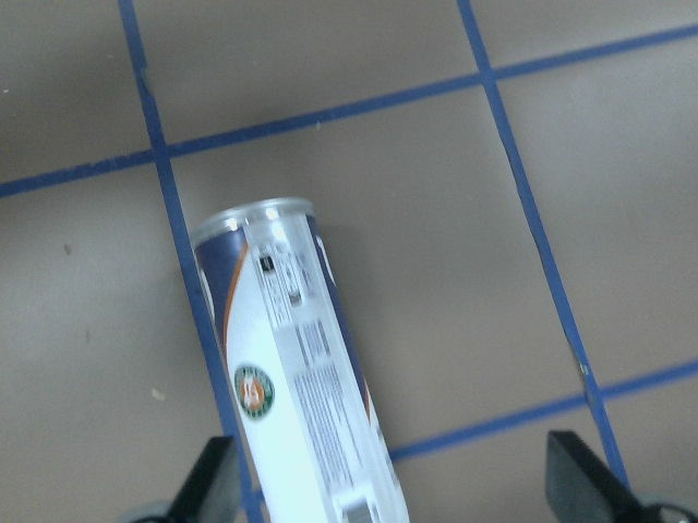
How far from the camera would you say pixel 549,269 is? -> 362 mm
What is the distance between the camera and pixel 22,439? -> 321 mm
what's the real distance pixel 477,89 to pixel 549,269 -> 143 mm
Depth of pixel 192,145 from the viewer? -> 354 mm
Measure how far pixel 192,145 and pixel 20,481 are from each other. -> 244 mm
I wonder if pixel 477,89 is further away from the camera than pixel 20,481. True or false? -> true
